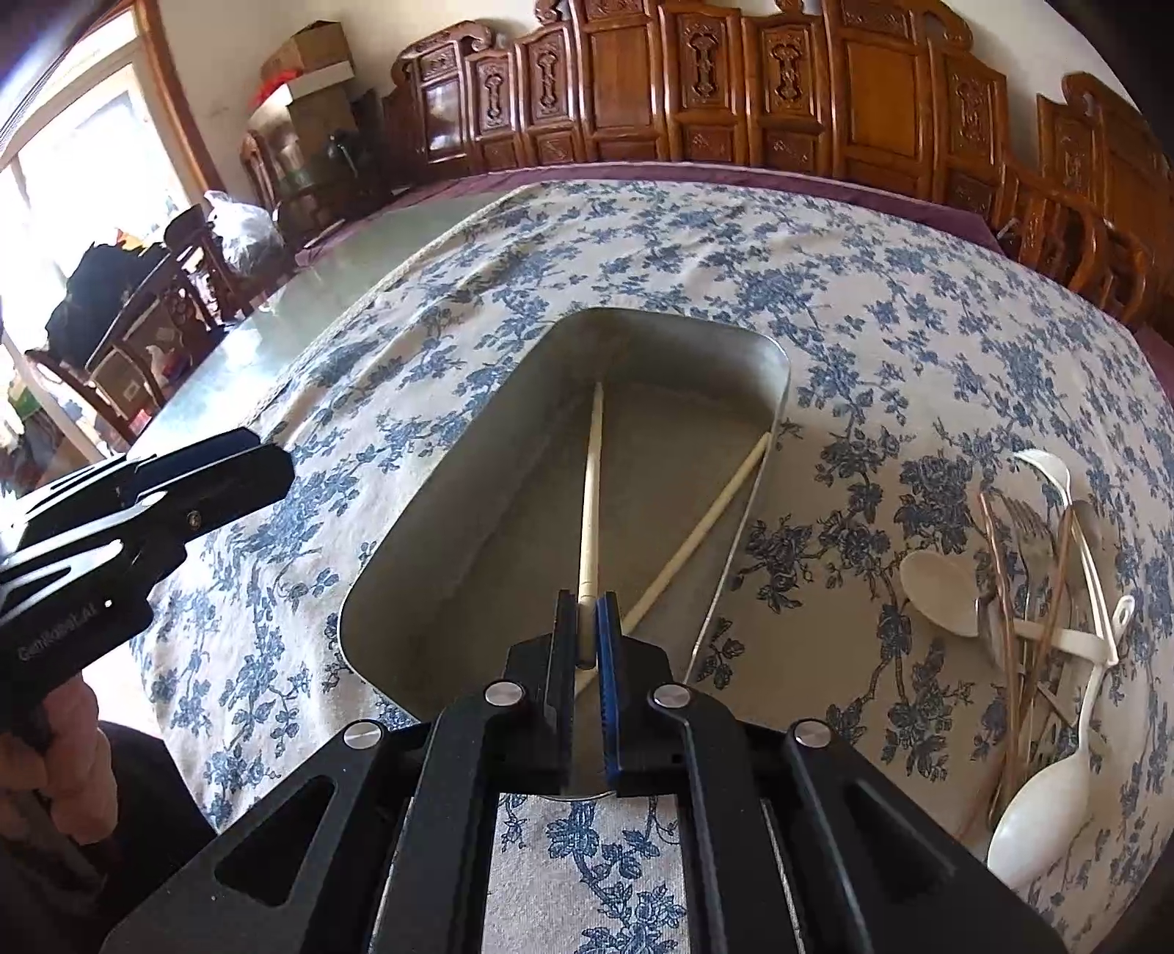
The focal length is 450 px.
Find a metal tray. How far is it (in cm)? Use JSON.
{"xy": [467, 577], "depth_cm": 21.1}
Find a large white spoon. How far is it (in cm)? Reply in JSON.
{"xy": [939, 588], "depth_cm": 14.9}
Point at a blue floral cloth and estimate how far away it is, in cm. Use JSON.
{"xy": [935, 359], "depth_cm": 23.8}
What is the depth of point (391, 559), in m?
0.168
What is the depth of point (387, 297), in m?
0.432
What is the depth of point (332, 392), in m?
0.340
